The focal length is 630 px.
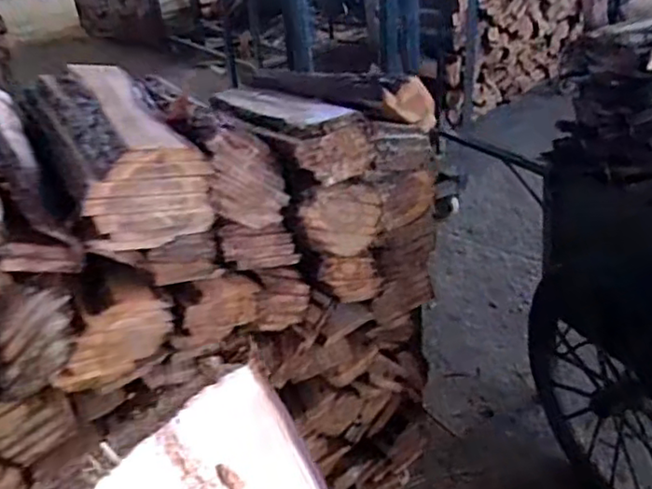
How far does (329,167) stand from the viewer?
92.8 centimetres

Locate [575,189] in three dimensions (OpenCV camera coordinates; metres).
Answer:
(0.669, -0.146, 1.692)

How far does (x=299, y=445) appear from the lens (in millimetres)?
264

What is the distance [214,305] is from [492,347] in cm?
156.5

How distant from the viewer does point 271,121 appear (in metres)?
1.011

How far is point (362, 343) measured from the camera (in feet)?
3.884

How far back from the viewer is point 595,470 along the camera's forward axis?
170.6 cm

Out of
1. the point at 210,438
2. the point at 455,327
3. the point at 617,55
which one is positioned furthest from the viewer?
the point at 455,327

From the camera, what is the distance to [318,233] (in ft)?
3.271

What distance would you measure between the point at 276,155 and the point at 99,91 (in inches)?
12.39

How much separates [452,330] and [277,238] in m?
1.434

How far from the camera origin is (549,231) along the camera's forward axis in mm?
1805

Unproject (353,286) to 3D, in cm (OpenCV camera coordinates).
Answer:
(4.7, 7.2, 109.0)

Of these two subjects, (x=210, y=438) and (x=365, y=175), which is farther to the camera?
(x=365, y=175)

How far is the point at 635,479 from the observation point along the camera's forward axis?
156.3 centimetres

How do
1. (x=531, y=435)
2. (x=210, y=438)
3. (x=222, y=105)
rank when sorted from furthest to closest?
(x=531, y=435)
(x=222, y=105)
(x=210, y=438)

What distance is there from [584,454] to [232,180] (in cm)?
137.9

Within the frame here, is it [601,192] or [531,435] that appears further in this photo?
[531,435]

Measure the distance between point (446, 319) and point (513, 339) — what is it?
250 mm

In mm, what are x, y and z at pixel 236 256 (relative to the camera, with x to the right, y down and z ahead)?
(-137, 18, 965)

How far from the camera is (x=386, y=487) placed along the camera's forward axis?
57.28 inches

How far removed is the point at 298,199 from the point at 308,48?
59.0cm

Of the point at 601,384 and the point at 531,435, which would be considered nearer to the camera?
the point at 601,384
